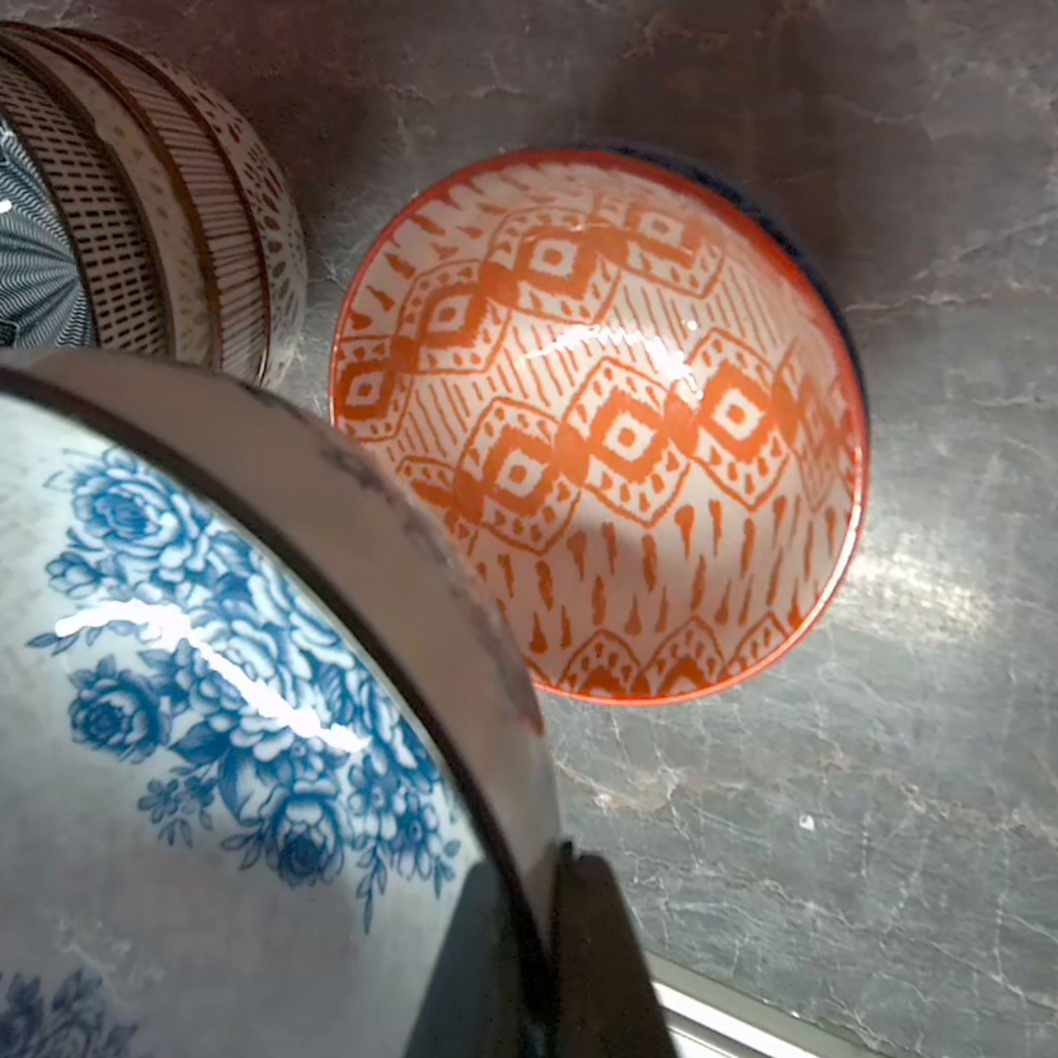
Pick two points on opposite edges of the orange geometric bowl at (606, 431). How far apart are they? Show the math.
Physical size ≈ 11.4 cm
Opposite edges: (441, 180), (800, 639)
Size in the image = √((800 − 441)² + (639 − 180)²) = 583 px
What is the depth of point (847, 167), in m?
0.212
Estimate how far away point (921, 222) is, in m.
0.209
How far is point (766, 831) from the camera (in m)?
0.279
